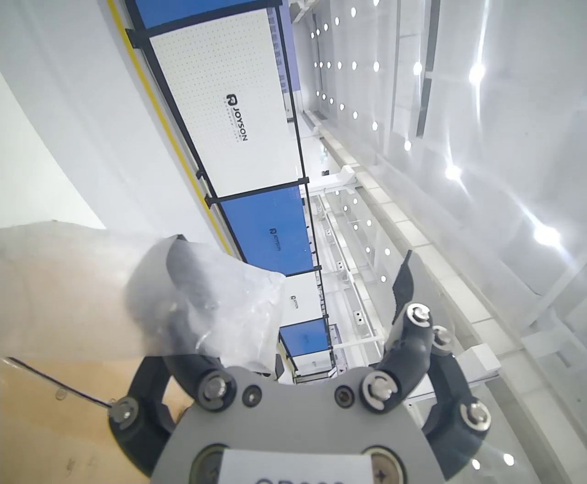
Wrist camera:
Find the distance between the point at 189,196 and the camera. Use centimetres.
About 216.6 centimetres.

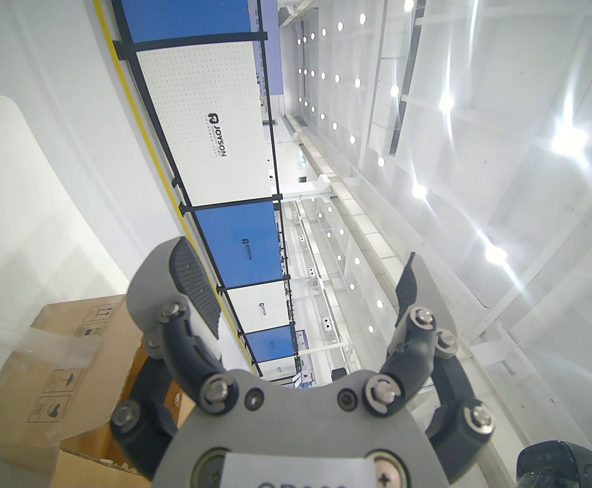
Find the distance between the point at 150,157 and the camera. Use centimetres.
About 204.7 centimetres.

